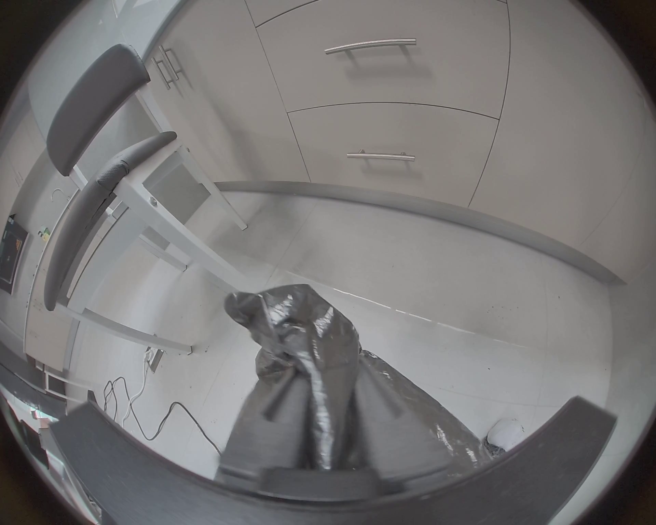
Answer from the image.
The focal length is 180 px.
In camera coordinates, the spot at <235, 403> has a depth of 13.3 inches.
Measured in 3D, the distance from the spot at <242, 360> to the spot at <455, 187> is 26.5 inches.
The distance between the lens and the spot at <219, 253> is 25.0 inches.
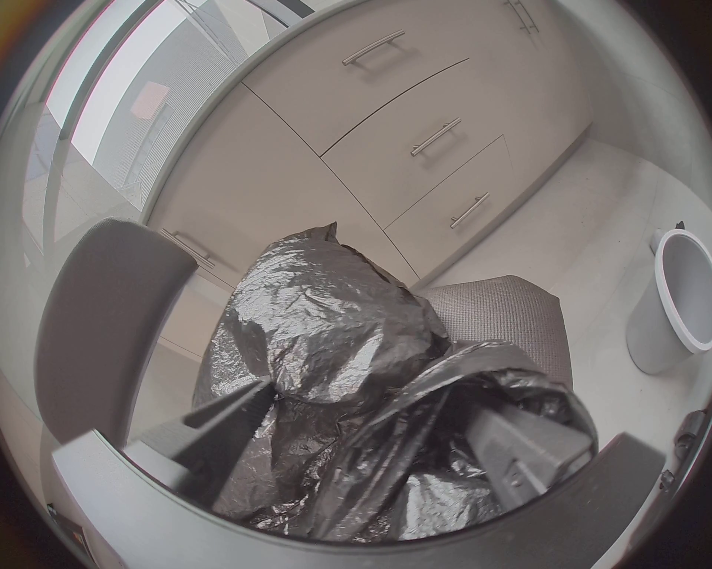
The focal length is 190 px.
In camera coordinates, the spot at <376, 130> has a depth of 12.6 inches.
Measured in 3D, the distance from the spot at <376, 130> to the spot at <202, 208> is 15.6 inches.
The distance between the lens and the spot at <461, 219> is 18.8 inches.
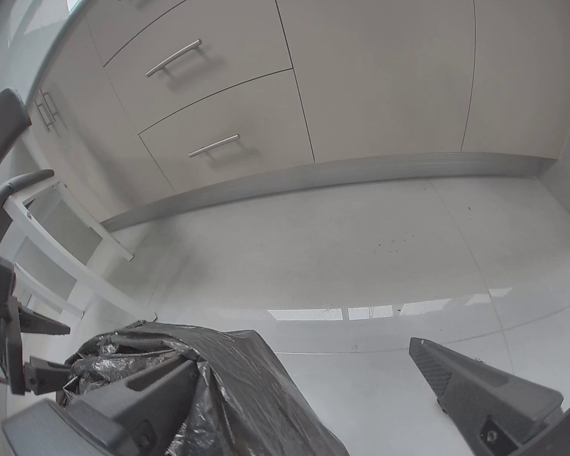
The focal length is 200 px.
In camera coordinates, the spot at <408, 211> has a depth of 16.7 inches.
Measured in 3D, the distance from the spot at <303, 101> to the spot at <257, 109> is 4.0 inches.
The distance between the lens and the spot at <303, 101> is 14.7 inches.
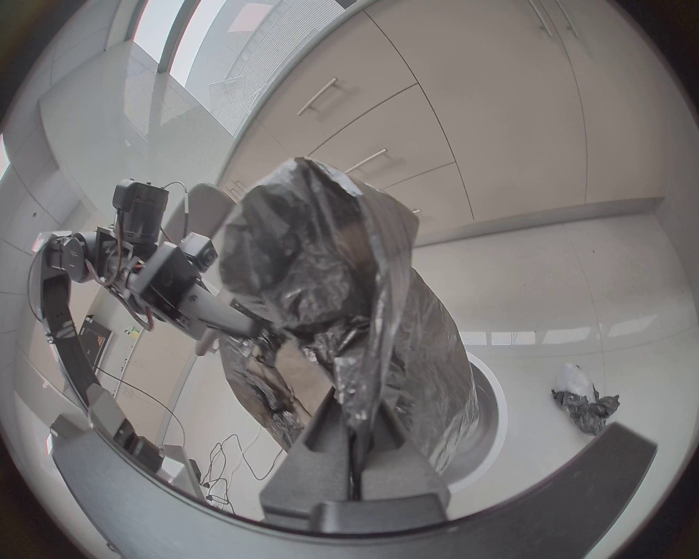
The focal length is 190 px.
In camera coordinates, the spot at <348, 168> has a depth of 21.6 inches.
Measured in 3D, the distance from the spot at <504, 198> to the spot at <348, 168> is 19.1 inches.
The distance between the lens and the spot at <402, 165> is 19.0 inches.
